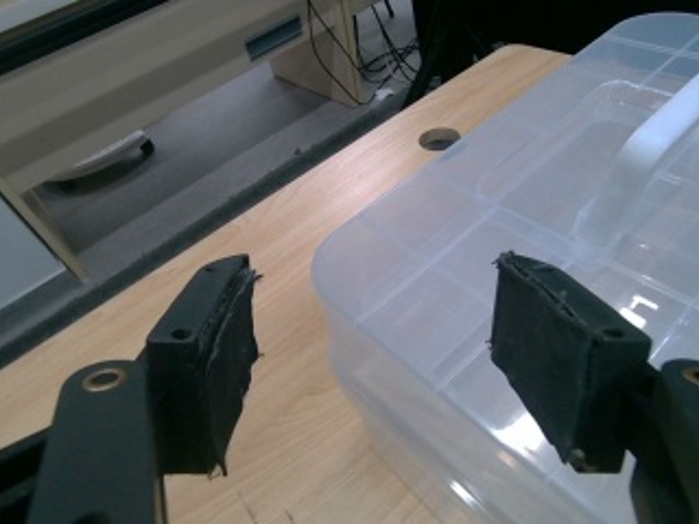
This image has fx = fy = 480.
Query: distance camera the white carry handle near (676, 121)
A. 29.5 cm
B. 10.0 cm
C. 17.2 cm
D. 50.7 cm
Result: C. 17.2 cm
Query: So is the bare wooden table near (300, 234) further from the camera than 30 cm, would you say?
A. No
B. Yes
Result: B. Yes
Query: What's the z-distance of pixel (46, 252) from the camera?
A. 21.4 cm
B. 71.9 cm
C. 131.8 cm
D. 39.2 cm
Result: C. 131.8 cm
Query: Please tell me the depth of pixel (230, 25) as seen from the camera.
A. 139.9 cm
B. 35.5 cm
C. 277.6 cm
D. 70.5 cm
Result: A. 139.9 cm
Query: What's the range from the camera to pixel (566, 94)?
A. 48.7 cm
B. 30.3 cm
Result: B. 30.3 cm
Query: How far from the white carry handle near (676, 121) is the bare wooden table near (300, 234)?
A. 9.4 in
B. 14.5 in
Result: B. 14.5 in
